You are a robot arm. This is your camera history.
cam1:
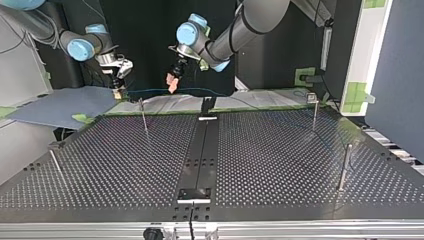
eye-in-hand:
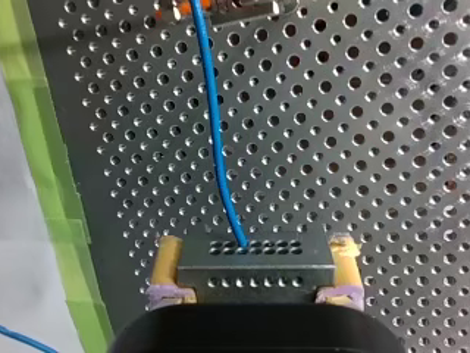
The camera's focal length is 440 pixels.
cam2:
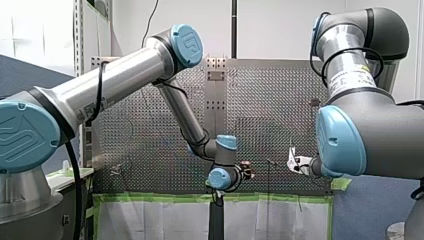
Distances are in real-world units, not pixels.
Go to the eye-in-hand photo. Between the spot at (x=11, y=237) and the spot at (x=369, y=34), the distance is 14.7 inches.
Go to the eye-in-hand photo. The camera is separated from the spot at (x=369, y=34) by 11.3 inches.
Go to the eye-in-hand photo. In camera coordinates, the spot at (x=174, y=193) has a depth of 14.6 inches.
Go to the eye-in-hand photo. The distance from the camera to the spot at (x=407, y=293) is 13.8 inches.
